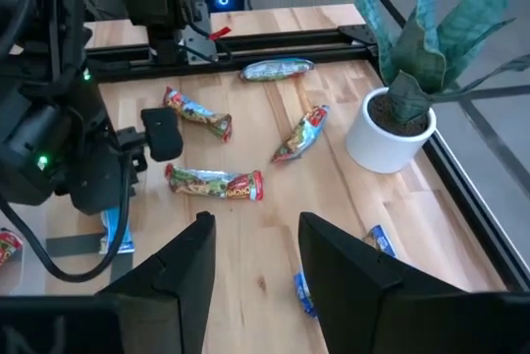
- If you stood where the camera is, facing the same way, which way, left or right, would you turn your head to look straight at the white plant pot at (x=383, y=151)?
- Right
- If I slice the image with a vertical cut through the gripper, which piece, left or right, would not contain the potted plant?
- Left
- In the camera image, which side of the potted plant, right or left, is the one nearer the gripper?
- Left
